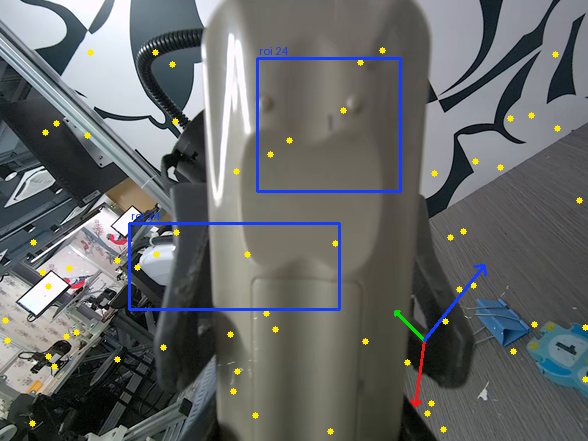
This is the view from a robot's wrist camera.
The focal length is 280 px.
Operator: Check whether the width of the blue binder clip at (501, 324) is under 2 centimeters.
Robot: no
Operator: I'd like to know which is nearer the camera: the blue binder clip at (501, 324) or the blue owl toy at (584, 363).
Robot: the blue owl toy
